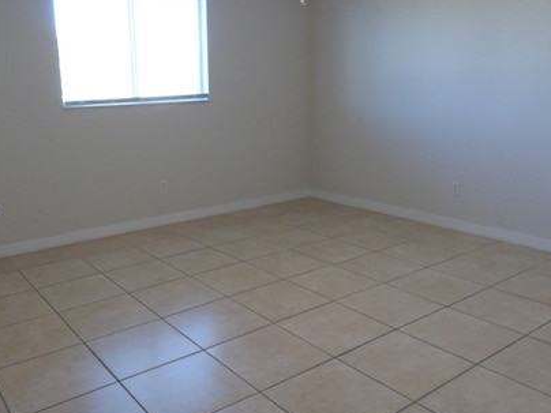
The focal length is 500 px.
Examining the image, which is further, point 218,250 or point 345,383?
point 218,250

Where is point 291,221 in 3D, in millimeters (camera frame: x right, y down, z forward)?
(138, 138, 4744)

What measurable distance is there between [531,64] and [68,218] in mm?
3733

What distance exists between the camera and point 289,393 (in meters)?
2.16

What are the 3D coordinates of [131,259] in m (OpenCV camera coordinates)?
(-1.08, 0.40, 3.69)

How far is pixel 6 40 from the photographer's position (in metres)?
3.47

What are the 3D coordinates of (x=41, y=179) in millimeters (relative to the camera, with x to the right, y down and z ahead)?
(-1843, -215, 3811)

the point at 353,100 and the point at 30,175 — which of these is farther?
the point at 353,100

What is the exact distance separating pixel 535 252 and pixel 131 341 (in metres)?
3.01

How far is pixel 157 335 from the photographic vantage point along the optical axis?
102 inches

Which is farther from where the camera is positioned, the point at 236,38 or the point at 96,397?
the point at 236,38

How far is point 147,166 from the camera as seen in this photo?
4370 millimetres

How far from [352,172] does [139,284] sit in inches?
107

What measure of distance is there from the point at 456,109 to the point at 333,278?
1.92 metres

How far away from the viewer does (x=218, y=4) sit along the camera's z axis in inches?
178

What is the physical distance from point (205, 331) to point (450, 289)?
158cm

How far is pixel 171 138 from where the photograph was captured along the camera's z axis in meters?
4.47

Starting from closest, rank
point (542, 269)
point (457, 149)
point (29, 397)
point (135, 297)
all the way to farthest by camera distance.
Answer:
point (29, 397) → point (135, 297) → point (542, 269) → point (457, 149)

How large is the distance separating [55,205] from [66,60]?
115 cm

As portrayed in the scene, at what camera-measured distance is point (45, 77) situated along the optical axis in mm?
3693

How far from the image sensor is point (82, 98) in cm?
394

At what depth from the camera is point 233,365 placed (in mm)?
2348

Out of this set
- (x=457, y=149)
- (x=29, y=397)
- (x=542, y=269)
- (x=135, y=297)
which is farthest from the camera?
(x=457, y=149)
